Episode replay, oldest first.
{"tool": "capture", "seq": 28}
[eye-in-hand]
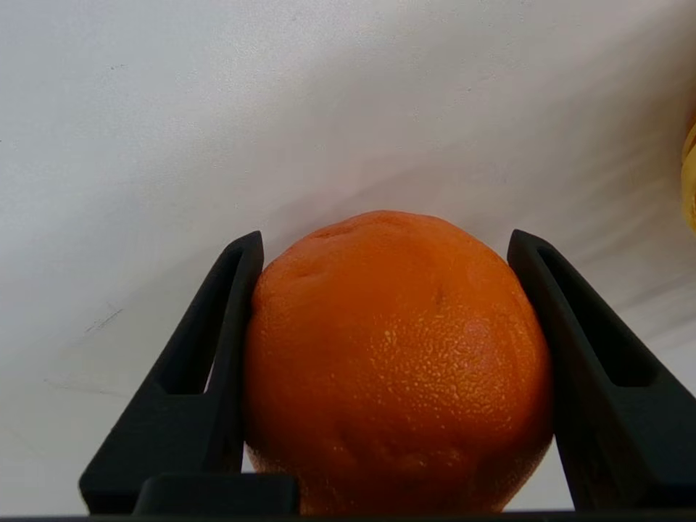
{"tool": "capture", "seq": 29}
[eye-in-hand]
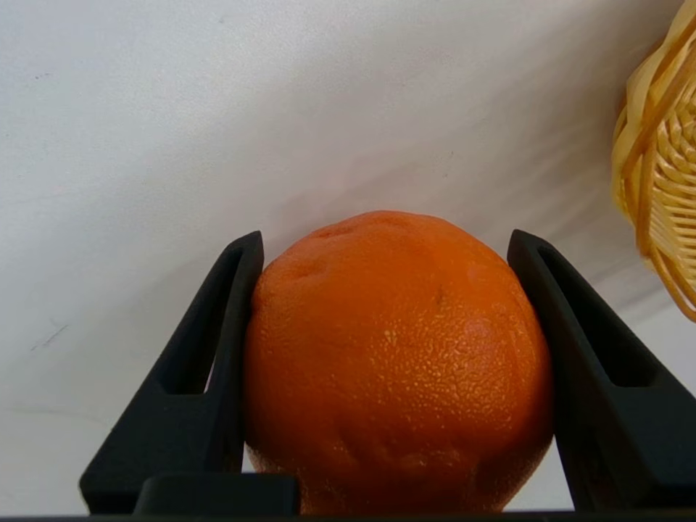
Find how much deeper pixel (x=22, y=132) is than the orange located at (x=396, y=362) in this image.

by 65 mm

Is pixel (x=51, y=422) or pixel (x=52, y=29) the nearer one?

That's pixel (x=52, y=29).

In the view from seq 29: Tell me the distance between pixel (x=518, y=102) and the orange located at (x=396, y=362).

I get 110 mm.

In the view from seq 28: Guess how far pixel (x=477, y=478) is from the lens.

Roughly 79 mm.

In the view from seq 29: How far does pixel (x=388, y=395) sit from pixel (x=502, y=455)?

They're about 24 mm apart.

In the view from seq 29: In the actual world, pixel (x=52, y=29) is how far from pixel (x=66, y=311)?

I'd say 91 mm.

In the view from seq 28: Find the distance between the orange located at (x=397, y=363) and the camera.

78 mm.

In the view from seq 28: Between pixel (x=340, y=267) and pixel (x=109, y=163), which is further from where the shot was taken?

Pixel (x=109, y=163) is deeper.

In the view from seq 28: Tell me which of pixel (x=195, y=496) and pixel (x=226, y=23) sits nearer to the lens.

The nearer one is pixel (x=195, y=496).

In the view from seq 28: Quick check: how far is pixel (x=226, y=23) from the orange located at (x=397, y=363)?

About 114 mm apart.

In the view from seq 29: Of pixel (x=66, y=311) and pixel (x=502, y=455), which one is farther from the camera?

My answer is pixel (x=66, y=311).

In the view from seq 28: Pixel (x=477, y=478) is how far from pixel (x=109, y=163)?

142 mm

